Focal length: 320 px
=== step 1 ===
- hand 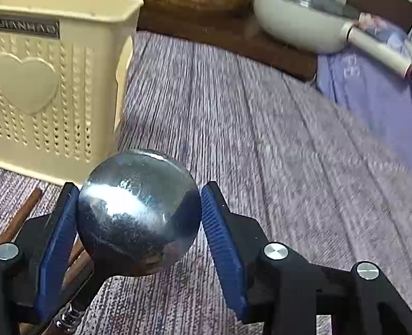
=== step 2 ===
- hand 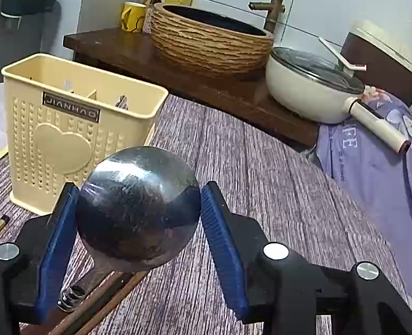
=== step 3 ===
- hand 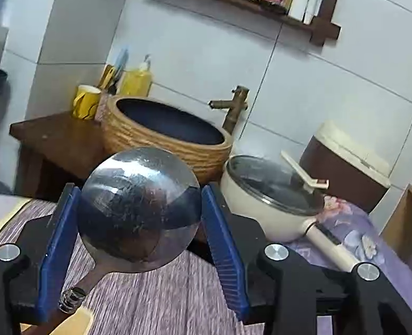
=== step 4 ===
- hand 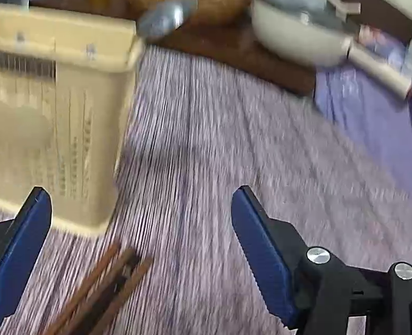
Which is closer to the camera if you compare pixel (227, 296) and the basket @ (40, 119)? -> The basket @ (40, 119) is closer to the camera.
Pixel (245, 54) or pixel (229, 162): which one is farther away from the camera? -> Pixel (245, 54) is further.
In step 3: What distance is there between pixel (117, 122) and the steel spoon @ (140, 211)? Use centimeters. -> It's about 71 centimetres.
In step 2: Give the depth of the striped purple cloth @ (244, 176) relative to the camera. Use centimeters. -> That's 50 centimetres.
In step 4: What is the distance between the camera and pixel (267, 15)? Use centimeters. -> It's 66 centimetres away.
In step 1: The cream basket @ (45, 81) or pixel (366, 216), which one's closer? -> The cream basket @ (45, 81), by the look of it.
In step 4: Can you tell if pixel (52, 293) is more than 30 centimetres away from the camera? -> nope
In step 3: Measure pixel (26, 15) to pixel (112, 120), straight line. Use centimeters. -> Estimated: 42 centimetres.
